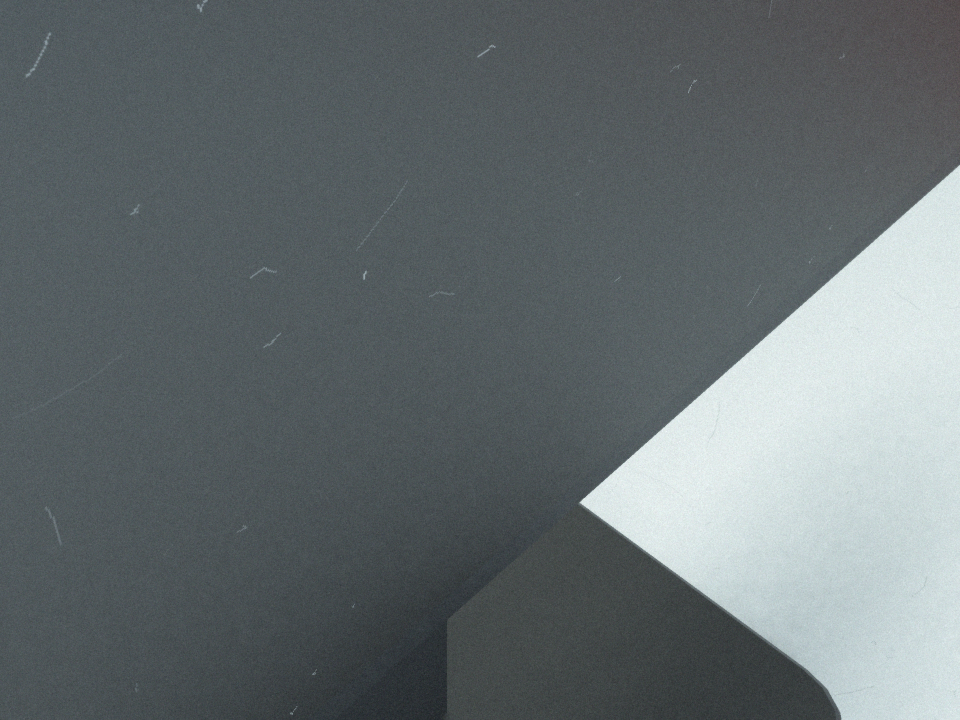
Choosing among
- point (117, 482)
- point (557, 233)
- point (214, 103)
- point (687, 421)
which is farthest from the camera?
point (687, 421)

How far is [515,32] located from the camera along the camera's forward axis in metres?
0.32

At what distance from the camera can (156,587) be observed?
33.2cm

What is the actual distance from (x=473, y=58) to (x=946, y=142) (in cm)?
25.9

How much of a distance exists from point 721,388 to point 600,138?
242mm

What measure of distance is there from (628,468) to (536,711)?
100 mm

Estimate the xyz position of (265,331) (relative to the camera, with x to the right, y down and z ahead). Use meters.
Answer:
(-0.038, -0.005, 0.314)

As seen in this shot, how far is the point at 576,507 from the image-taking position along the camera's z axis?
552 millimetres

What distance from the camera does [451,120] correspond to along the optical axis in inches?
12.69

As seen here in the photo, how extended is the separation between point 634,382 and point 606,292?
0.155 ft

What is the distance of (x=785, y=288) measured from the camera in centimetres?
49.7

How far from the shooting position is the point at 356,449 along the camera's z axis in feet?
1.19

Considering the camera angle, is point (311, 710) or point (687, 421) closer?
point (311, 710)

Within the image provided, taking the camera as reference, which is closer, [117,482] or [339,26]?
[339,26]

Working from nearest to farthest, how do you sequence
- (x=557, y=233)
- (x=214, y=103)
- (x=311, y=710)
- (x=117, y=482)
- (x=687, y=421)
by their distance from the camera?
(x=214, y=103)
(x=117, y=482)
(x=557, y=233)
(x=311, y=710)
(x=687, y=421)

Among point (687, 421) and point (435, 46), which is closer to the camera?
point (435, 46)

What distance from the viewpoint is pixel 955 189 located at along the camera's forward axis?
2.177 ft

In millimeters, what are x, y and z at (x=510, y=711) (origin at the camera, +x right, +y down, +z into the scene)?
(9, 99, 505)

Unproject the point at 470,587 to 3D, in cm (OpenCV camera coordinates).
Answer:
(-0.2, 5.6, 44.4)

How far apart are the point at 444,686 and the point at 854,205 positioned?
0.578 ft

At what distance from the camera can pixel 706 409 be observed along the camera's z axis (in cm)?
59.2

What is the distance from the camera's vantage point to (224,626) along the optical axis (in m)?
0.36

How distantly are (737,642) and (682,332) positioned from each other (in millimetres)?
111
